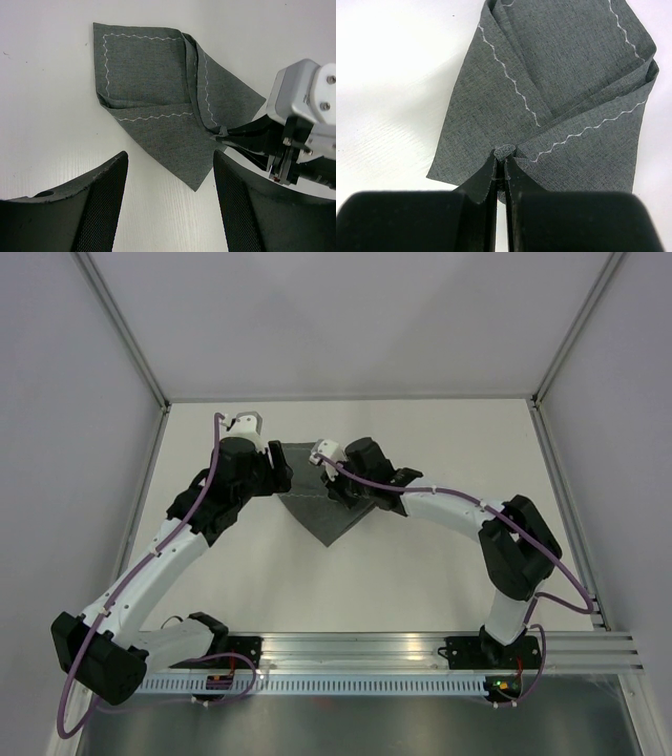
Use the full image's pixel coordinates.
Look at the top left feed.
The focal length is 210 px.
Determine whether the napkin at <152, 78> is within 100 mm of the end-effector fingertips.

no

